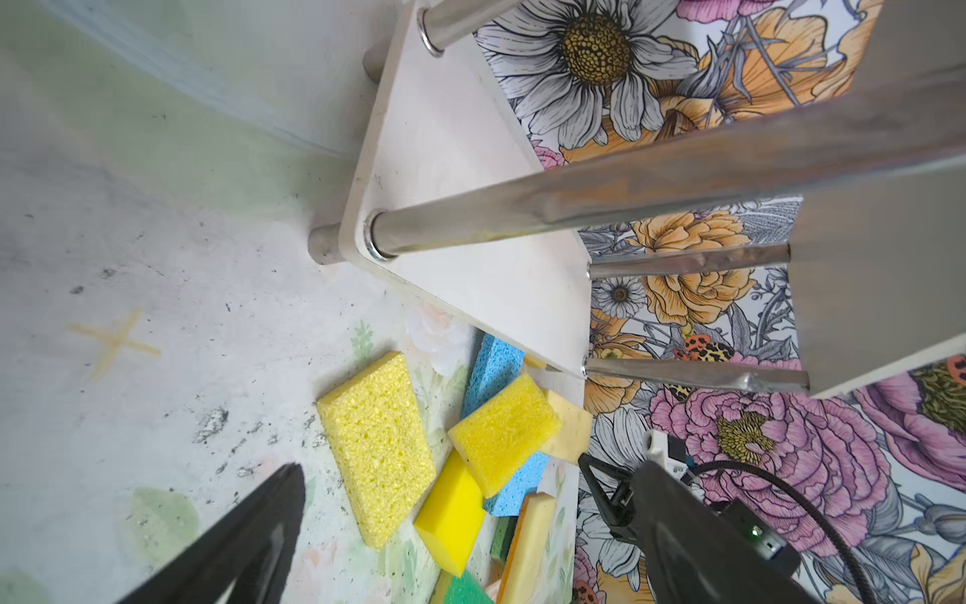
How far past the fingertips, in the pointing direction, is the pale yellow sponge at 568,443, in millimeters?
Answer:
269 mm.
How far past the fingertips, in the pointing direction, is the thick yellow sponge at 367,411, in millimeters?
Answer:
127 mm.
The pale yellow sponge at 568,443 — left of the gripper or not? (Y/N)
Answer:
N.
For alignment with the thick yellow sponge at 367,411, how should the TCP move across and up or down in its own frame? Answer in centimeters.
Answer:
7.9 cm left, 10.2 cm down.
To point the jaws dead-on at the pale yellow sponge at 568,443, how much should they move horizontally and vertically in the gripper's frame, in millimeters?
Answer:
134 mm right, 301 mm down.
